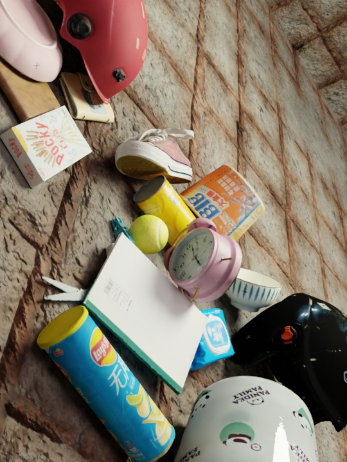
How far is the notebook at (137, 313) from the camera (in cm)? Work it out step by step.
Endpoints: (121, 235), (180, 392)
Actual size ~ 25.0 cm
Apparent size = sqrt((180 - 121)**2 + (392 - 235)**2) = 168 px
Focal length ~ 590 px
Depth = focal length * actual size / apparent size = 590 * 25.0 / 168 = 87.8 cm
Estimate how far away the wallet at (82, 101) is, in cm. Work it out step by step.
Endpoints: (62, 72), (104, 122)
Actual size ~ 11.2 cm
Apparent size = sqrt((104 - 62)**2 + (122 - 72)**2) = 65 px
Depth = focal length * actual size / apparent size = 590 * 11.2 / 65 = 101.7 cm
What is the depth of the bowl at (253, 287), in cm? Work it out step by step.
Endpoints: (233, 281), (275, 302)
Actual size ~ 9.3 cm
Apparent size = sqrt((275 - 233)**2 + (302 - 281)**2) = 47 px
Depth = focal length * actual size / apparent size = 590 * 9.3 / 47 = 116.7 cm
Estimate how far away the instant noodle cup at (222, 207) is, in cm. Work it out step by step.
Endpoints: (201, 178), (250, 227)
Actual size ~ 13.1 cm
Apparent size = sqrt((250 - 201)**2 + (227 - 178)**2) = 69 px
Depth = focal length * actual size / apparent size = 590 * 13.1 / 69 = 112.0 cm
